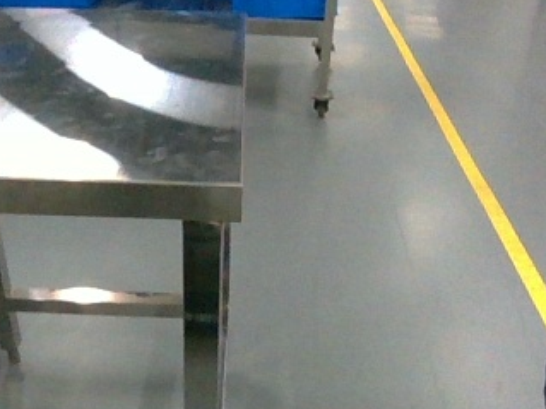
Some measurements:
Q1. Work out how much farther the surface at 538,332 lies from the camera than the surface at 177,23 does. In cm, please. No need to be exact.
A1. 64 centimeters

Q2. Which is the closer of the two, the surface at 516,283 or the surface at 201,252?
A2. the surface at 201,252

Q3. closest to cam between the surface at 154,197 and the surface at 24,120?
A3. the surface at 154,197

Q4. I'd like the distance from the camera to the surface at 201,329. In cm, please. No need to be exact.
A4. 69 centimeters

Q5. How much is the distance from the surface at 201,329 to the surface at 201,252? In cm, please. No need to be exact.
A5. 9 centimeters

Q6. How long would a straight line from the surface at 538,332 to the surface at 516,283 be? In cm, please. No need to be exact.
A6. 21 centimeters

